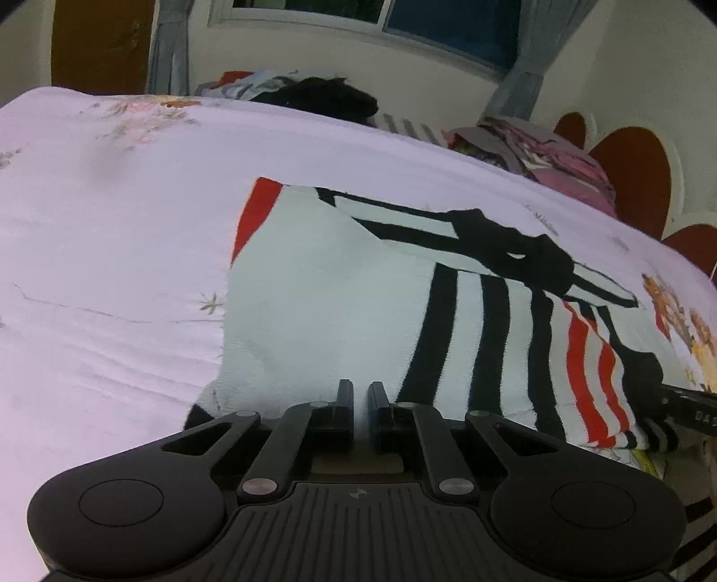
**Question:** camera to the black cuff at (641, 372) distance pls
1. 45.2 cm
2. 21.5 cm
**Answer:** 2.

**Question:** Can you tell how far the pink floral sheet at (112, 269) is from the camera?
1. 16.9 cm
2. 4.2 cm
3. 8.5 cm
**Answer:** 1.

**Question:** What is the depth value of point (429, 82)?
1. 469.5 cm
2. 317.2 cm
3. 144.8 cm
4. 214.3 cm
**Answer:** 3.

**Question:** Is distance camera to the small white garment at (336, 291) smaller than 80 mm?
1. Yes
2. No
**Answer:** 2.

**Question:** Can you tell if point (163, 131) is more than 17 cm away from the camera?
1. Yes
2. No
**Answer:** 1.

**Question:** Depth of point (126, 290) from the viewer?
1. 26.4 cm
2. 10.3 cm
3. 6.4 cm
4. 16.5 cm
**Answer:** 4.

